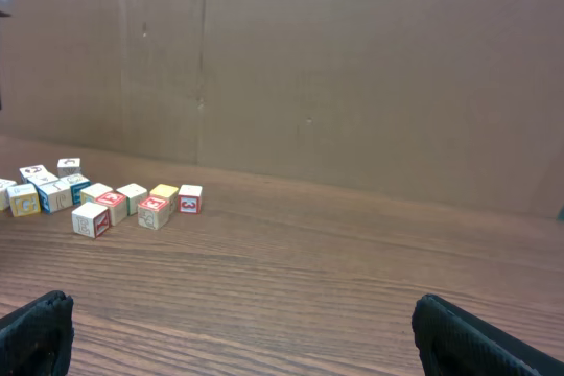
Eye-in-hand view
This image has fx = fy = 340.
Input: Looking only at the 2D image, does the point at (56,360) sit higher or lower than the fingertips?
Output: lower
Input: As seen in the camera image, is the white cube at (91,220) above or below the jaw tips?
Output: above
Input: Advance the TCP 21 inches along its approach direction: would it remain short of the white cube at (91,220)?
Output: no
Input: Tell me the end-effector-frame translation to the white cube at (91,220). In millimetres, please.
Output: left by 190 millimetres; down by 130 millimetres; forward by 270 millimetres
